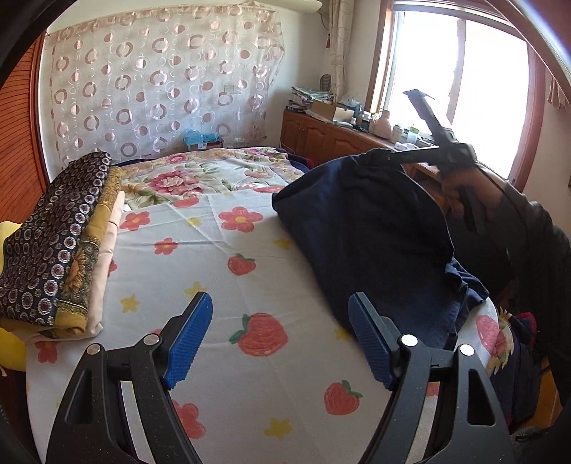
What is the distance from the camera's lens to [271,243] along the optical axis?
0.972ft

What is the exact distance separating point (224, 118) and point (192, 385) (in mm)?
2118

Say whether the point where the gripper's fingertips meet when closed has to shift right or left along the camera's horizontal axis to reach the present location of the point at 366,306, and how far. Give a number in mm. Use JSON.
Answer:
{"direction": "right", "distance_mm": 40}

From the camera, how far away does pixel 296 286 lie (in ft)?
0.805

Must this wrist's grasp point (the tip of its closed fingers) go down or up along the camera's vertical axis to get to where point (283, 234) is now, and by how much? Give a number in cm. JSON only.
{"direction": "up", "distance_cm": 4.2}

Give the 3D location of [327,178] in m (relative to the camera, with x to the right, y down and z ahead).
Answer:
(0.072, -0.094, 0.327)

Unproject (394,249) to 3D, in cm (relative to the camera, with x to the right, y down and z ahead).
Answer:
(14.9, 1.2, 26.2)

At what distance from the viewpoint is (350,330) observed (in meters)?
0.205

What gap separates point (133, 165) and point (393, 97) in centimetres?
206.1

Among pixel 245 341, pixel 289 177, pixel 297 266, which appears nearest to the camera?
pixel 245 341

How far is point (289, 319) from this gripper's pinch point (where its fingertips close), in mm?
91

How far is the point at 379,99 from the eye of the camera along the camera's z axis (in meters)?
1.539

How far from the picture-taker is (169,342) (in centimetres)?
7.0

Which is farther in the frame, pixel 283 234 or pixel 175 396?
pixel 283 234

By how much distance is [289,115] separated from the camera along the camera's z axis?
196.4cm

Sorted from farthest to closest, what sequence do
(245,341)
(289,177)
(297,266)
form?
(289,177), (297,266), (245,341)

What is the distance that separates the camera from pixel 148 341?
2.64 inches

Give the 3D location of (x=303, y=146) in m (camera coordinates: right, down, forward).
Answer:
(0.214, -0.882, 1.944)

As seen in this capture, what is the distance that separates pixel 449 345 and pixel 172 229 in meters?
0.396

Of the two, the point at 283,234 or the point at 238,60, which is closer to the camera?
the point at 283,234

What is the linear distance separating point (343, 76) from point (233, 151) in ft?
4.533

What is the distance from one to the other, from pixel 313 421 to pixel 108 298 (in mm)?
242

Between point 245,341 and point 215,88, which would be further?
point 215,88

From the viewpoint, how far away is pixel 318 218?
0.300 meters

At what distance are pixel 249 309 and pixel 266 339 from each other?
0.037m

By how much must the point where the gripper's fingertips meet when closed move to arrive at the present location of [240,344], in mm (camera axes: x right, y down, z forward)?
(-36, 60, 51)

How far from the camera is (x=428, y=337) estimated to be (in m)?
0.184
